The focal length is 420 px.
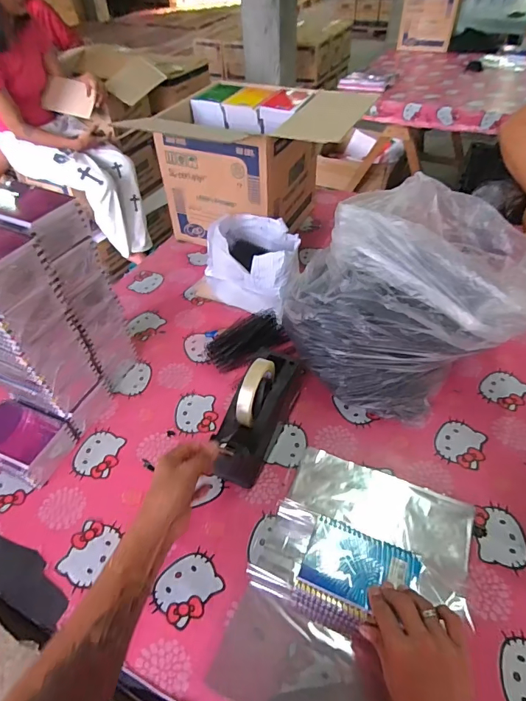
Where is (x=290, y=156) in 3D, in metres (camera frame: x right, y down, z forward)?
(0.063, -0.440, 0.943)

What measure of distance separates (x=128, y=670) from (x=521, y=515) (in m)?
0.543

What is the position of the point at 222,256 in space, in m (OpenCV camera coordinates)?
(-0.089, -0.204, 0.903)

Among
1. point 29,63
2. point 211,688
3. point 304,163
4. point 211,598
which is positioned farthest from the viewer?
point 29,63

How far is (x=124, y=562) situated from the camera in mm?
422

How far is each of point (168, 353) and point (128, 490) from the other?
0.291 metres

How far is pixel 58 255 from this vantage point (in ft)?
1.872

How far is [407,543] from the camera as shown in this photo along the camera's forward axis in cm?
57.1

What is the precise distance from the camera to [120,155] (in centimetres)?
196.2

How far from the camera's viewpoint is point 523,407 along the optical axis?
2.342 feet

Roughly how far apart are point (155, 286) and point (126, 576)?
0.708m

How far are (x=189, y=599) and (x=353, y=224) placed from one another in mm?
579

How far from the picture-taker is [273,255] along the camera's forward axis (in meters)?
0.845

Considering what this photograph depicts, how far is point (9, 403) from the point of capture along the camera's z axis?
2.201ft

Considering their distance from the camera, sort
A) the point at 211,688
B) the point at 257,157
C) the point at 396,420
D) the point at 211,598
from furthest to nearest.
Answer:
1. the point at 257,157
2. the point at 396,420
3. the point at 211,598
4. the point at 211,688

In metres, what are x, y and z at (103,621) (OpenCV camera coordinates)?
(-0.146, 0.248, 0.381)

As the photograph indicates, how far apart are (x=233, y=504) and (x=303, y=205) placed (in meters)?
0.836

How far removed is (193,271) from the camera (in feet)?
3.380

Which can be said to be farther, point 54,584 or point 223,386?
point 223,386

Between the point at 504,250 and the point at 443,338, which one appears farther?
the point at 504,250

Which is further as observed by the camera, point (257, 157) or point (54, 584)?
point (257, 157)

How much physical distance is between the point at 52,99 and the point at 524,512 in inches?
91.28

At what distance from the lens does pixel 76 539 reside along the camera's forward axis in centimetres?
58.9
